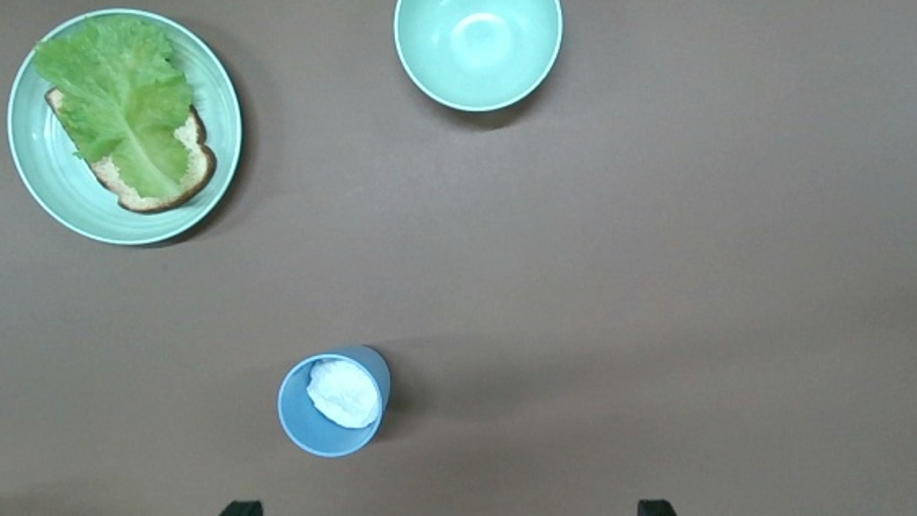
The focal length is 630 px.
Is the greyer blue cup at pixel x=304, y=423 left or right of the gripper, and by how much? -> 0.142 m left
would 0.5 m of forward travel leave the gripper short of the greyer blue cup at pixel x=304, y=423
(Y/N) -> N
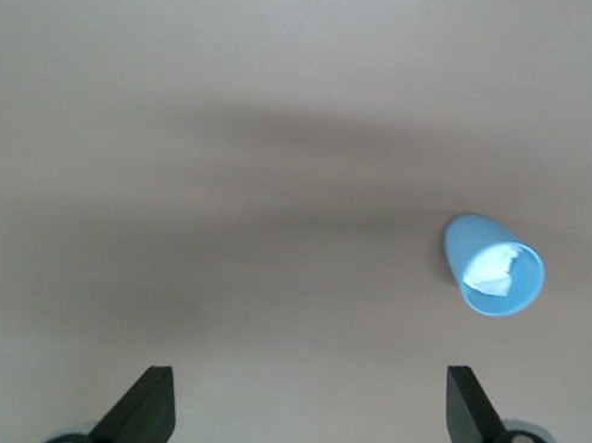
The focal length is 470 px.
Is the blue cup at pixel x=506, y=290 left or right of the gripper, and by how much? -> 0.180 m right
would 0.2 m of forward travel leave the gripper short of the blue cup at pixel x=506, y=290
(Y/N) -> Y
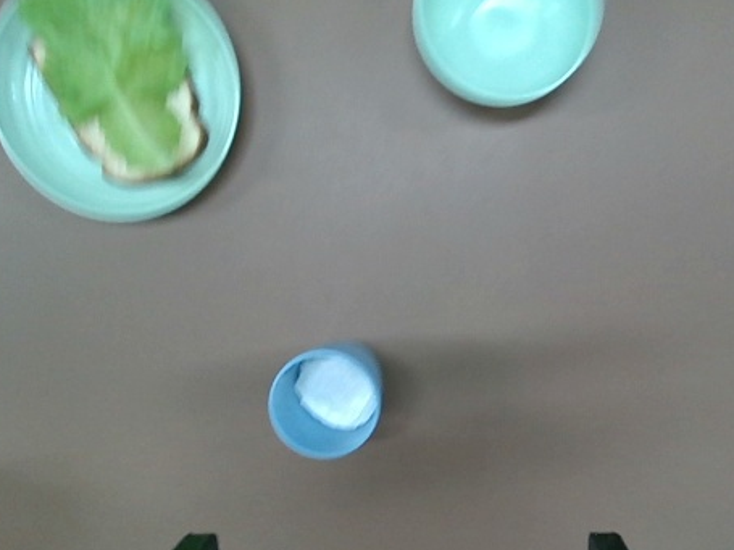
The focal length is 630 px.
Is the blue cup at pixel x=328, y=392 left or right of the gripper, and by how much? -> 0.084 m left
would 0.8 m of forward travel leave the gripper short of the blue cup at pixel x=328, y=392
(Y/N) -> N
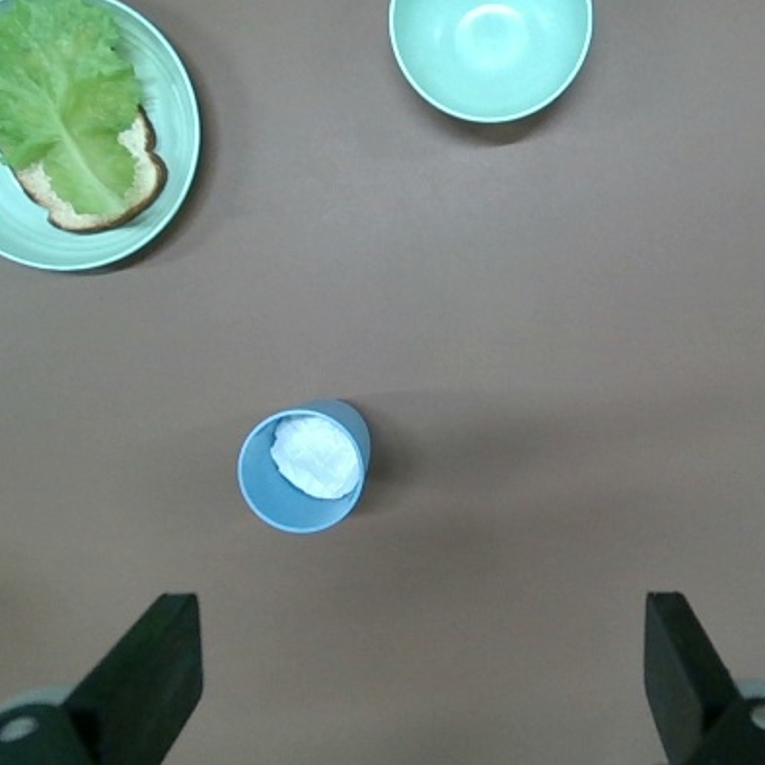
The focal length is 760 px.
Is the greyer blue cup at pixel x=275, y=499 left or right of the gripper, and by how much? -> 0.123 m left
would 0.75 m of forward travel leave the gripper short of the greyer blue cup at pixel x=275, y=499
(Y/N) -> N
